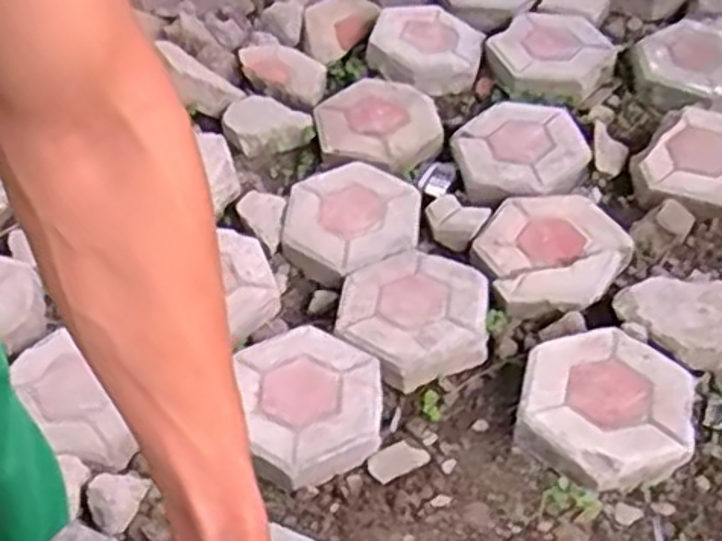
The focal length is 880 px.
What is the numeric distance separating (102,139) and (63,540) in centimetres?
26.6

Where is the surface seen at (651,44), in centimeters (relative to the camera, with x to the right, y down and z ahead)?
(48.2, -37.5, 148.3)

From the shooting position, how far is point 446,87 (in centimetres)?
151.8

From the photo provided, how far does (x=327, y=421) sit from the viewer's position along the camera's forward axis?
1.049m

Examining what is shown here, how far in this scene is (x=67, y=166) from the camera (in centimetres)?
34.6

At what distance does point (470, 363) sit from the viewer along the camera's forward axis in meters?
1.143

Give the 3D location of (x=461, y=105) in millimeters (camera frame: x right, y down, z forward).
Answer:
(169, -279, 1500)

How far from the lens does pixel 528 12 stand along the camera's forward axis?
1566 mm

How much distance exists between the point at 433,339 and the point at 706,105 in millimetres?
635

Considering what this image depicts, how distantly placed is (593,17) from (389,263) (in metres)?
0.654

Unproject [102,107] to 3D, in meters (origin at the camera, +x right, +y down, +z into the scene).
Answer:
(-0.098, -0.062, 0.332)

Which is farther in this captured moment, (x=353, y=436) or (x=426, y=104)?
(x=426, y=104)

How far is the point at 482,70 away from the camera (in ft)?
4.992

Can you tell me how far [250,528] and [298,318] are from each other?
0.786m

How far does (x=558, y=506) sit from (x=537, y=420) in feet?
0.331

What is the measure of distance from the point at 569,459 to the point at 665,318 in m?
0.228

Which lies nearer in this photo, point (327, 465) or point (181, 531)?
point (181, 531)

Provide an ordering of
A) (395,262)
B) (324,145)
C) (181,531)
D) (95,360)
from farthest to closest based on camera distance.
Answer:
(324,145)
(395,262)
(181,531)
(95,360)

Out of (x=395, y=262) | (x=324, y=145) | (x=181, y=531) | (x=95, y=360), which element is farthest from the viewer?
(x=324, y=145)

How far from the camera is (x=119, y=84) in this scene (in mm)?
330

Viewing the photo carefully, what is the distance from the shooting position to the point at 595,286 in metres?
1.197

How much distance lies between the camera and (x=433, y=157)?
4.647 feet

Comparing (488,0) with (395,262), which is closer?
(395,262)
